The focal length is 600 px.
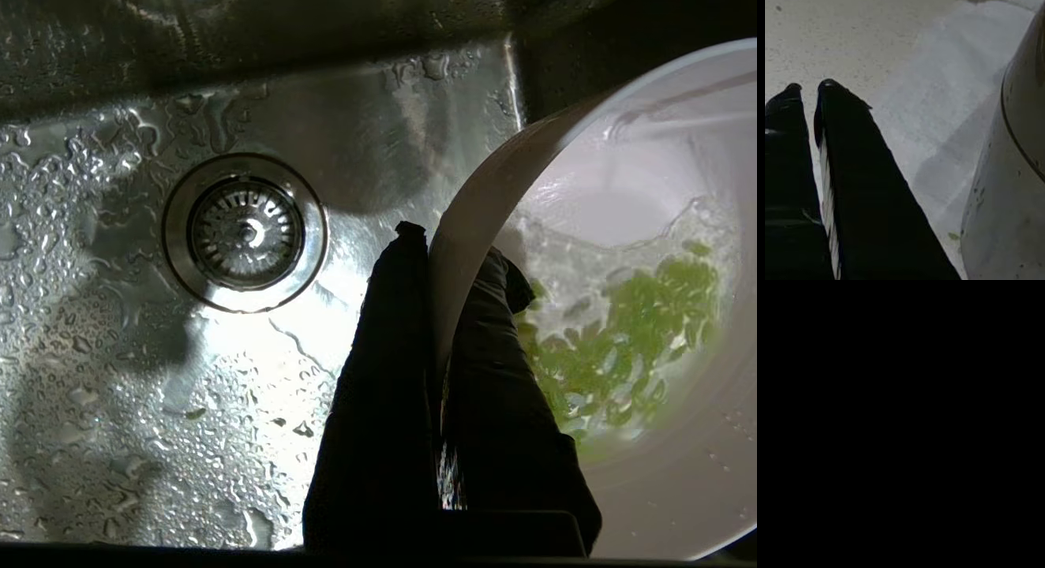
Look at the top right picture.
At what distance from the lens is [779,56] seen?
0.523 m

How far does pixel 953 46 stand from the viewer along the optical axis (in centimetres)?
54.7

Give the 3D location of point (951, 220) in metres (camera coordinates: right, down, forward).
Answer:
(0.028, 0.054, 0.412)

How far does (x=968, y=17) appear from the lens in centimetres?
57.7

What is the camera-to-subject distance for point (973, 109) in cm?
49.2

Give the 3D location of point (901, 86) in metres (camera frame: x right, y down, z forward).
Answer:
(-0.005, -0.044, 0.508)

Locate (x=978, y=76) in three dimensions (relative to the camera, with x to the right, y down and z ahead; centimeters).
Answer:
(5.8, -5.3, 52.1)

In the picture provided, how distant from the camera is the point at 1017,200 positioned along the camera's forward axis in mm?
259

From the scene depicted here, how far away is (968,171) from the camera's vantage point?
448mm

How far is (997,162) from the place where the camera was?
0.273 metres

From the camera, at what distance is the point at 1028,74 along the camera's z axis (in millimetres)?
246

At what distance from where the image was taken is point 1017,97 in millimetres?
255
